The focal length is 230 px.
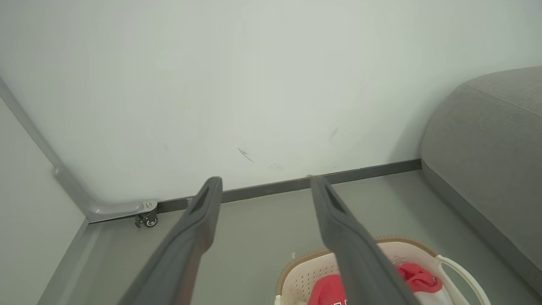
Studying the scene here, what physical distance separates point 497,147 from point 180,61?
0.65m

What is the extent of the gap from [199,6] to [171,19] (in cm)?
6.1

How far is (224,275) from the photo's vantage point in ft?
1.73

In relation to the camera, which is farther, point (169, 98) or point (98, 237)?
point (98, 237)

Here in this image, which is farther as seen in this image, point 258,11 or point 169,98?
point 169,98

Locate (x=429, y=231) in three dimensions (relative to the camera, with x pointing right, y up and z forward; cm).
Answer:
(40.0, -20.1, 55.3)

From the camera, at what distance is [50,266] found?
47.3cm

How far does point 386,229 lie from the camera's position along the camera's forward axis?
57.5 centimetres

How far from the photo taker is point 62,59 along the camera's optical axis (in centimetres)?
44.5

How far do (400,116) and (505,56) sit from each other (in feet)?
0.96

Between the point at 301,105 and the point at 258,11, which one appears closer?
the point at 258,11

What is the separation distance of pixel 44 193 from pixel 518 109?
1008mm

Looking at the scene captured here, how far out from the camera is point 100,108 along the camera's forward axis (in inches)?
20.08

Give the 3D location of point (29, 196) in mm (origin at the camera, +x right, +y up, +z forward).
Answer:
(-540, -98, 469)

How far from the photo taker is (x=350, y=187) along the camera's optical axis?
2.323 ft

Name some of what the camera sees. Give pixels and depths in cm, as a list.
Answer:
- basket (309, 275): 39.9 cm

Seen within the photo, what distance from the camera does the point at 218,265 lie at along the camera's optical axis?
1.802 ft

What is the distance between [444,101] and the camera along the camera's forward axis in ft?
1.73
